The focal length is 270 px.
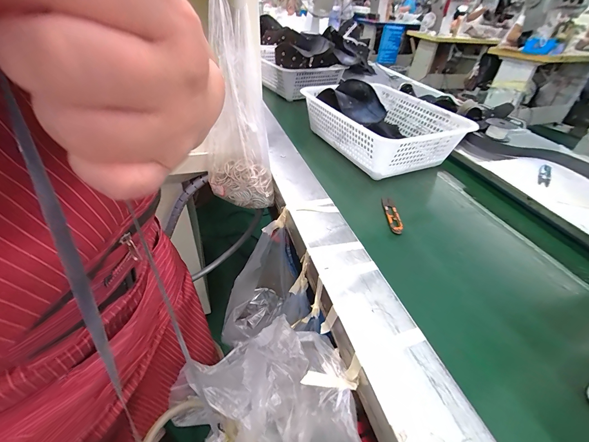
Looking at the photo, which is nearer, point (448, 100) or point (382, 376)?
point (382, 376)

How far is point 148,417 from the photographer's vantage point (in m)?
0.491

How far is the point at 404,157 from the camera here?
1.954 feet

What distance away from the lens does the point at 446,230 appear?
1.734 feet

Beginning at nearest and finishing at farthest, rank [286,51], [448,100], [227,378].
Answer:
[227,378] → [286,51] → [448,100]

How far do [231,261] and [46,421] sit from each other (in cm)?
97.5

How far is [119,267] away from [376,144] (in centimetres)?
49.6

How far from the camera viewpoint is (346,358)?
329 mm

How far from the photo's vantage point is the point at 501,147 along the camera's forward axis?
28.09 inches

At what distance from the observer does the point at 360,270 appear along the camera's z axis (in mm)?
386

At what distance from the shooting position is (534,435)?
296mm

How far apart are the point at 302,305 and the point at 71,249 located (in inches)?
15.34

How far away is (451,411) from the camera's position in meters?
0.261

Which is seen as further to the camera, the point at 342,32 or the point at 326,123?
the point at 342,32

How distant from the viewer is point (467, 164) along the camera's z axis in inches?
27.45

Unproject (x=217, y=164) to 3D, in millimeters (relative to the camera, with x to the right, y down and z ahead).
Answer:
(-149, -111, 528)

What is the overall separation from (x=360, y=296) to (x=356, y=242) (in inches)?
3.98

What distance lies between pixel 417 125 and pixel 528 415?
26.70 inches

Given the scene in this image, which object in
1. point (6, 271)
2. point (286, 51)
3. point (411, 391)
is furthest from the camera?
point (286, 51)

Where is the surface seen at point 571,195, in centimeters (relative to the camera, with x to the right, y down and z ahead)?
(60.9, -5.7, 59.7)

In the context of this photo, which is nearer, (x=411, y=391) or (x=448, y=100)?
(x=411, y=391)

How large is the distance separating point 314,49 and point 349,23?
647 mm

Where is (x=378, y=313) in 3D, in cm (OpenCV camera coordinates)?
(10.4, 11.4, 33.6)
